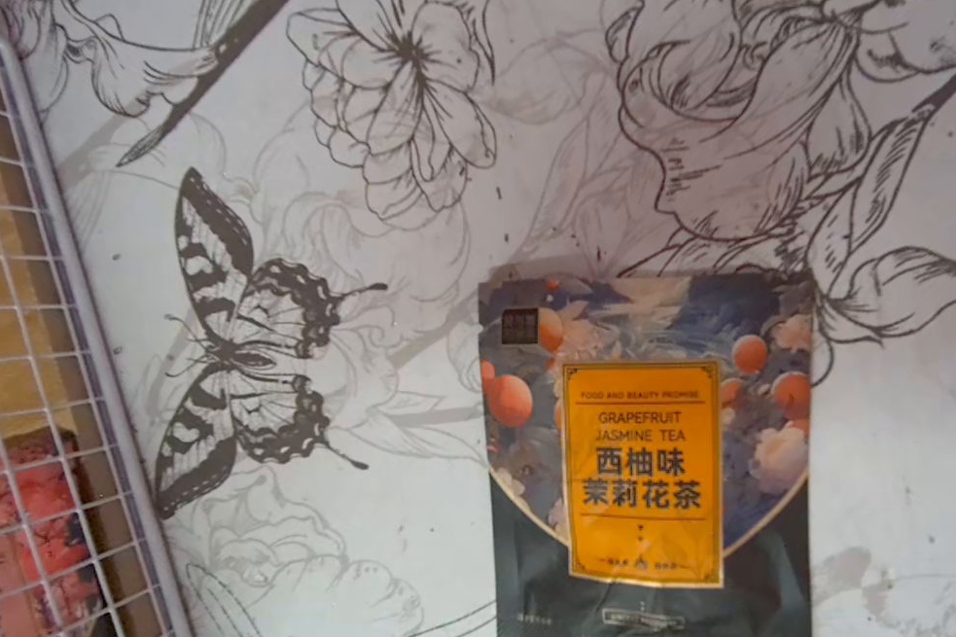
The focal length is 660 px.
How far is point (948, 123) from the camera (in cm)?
14.4
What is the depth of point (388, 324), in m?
0.173
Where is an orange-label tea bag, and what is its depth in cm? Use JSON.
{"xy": [642, 430], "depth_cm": 15.6}
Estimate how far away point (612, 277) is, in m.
0.160
